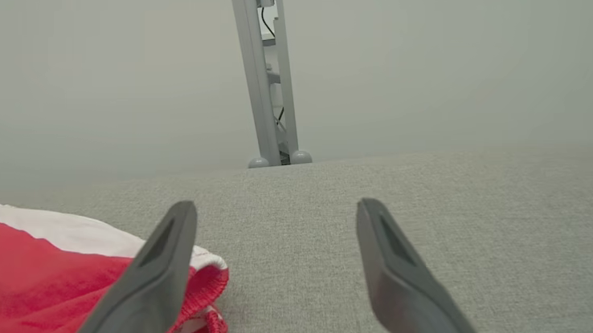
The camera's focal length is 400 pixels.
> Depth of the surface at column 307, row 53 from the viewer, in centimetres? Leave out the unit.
64.0
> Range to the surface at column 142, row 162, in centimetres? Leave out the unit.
70.6
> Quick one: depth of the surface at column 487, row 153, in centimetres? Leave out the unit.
38.7
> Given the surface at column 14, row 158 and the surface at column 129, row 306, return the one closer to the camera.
surface at column 129, row 306
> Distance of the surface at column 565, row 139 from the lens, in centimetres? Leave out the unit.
69.4
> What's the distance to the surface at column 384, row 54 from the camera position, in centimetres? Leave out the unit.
63.8
